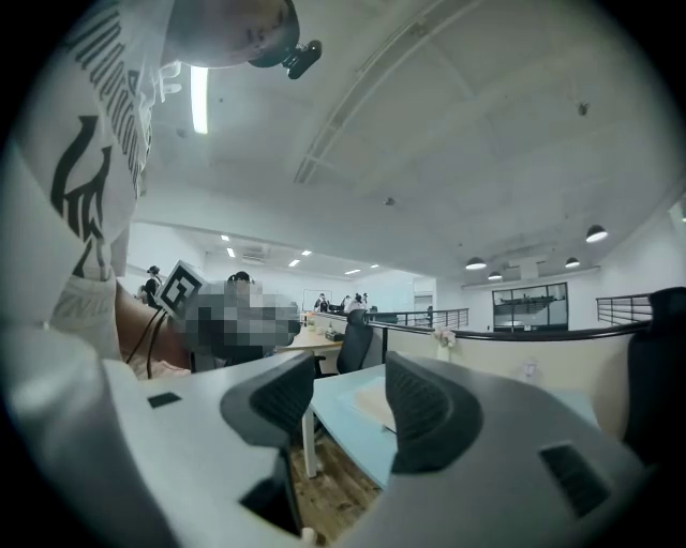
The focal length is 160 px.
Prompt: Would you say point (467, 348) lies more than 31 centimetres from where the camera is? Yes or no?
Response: yes

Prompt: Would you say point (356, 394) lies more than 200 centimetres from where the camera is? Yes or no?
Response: no

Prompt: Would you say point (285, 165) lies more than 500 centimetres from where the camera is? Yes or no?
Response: no

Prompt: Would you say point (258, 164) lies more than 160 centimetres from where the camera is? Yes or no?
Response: yes

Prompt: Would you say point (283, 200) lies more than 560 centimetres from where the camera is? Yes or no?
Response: no

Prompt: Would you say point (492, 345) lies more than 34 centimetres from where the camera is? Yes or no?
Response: yes

